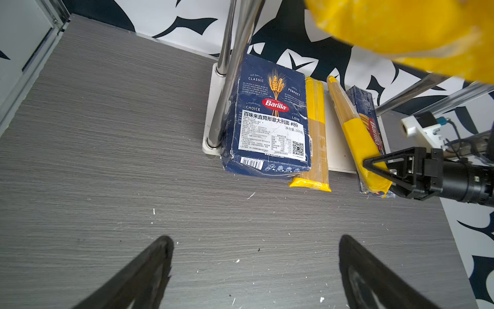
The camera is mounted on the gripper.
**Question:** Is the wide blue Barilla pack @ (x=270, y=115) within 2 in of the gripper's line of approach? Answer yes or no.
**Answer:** Yes

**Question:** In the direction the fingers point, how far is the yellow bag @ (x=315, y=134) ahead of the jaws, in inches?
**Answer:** 11.1 in

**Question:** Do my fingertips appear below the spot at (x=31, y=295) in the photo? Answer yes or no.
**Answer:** No

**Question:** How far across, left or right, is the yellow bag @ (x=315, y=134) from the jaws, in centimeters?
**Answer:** 13.6 cm right

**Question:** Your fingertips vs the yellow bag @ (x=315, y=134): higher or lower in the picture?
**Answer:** Lower

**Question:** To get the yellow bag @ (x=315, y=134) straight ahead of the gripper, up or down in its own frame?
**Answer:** Down

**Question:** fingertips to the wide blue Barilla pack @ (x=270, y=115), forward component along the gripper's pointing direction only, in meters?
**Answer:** 0.226 m

